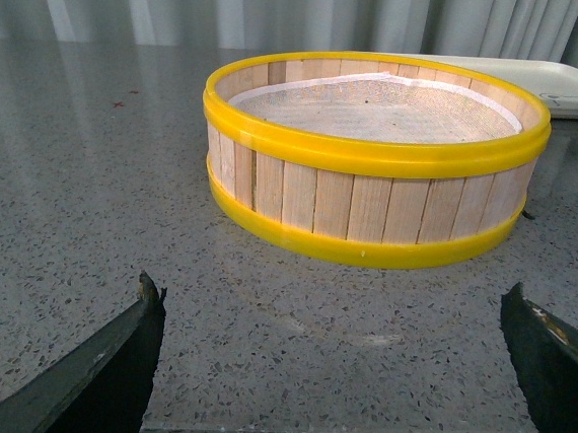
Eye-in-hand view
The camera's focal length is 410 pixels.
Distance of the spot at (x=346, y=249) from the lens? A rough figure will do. 0.20 m
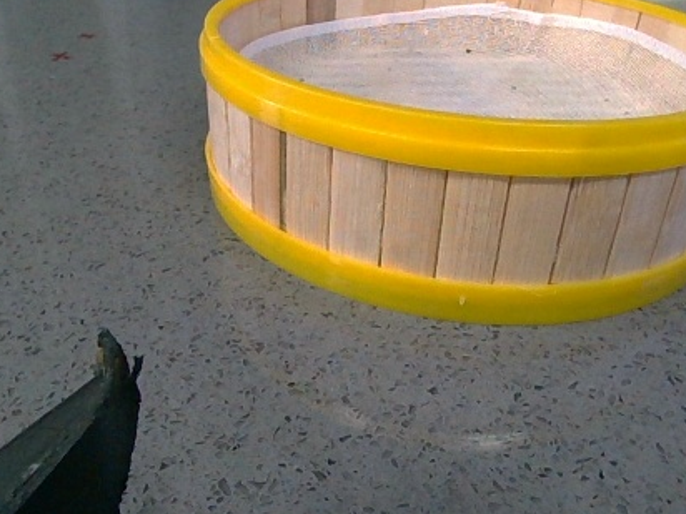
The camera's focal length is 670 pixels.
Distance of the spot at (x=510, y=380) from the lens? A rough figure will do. 0.19 m
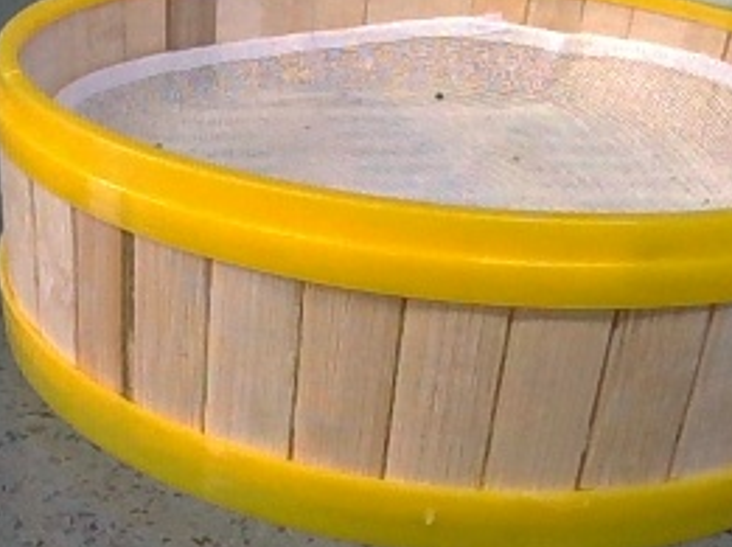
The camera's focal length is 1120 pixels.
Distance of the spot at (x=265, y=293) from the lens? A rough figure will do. 0.19 m
